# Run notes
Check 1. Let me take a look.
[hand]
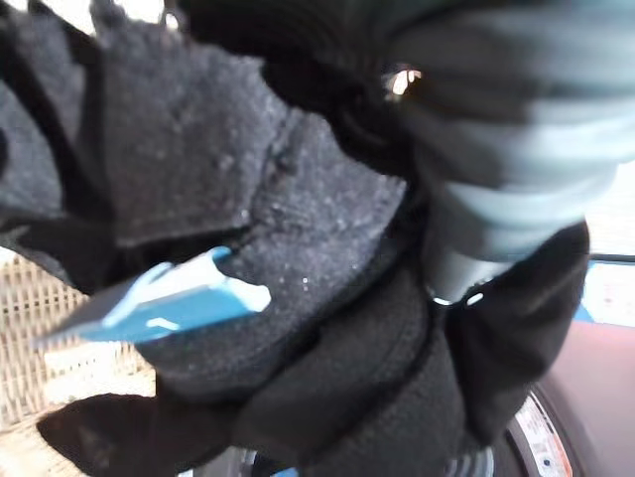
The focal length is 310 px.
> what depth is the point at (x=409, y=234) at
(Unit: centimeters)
8.4
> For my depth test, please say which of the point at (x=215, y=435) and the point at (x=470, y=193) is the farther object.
point at (x=215, y=435)
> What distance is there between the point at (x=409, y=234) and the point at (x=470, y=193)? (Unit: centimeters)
2.0
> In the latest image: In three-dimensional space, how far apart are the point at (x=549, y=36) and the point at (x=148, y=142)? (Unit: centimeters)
8.1
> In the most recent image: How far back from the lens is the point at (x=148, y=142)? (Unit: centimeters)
7.5
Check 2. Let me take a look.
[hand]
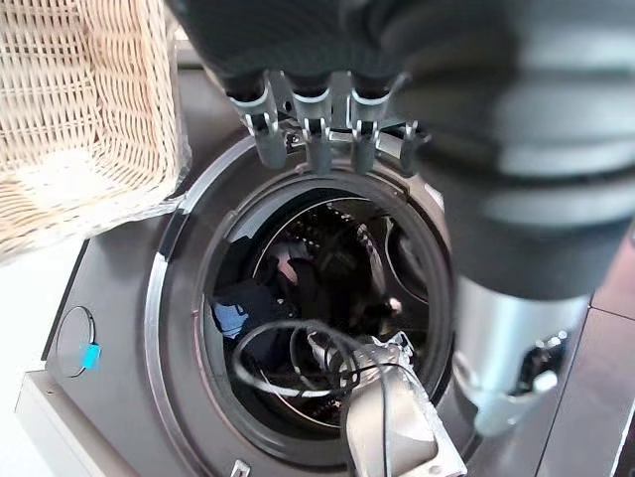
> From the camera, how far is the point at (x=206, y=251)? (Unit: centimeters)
44.5
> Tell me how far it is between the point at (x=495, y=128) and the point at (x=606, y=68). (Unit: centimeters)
1.5
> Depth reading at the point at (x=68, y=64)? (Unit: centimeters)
30.8
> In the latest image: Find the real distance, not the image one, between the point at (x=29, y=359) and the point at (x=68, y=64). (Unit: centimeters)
48.1
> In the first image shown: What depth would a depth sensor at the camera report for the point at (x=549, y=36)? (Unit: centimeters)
4.4
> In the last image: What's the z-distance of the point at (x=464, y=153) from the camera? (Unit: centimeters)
6.0
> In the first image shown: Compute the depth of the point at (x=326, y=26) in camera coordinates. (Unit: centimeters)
6.7
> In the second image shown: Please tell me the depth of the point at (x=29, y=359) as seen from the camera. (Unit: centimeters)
51.5
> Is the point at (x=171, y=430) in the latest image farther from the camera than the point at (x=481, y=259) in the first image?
yes
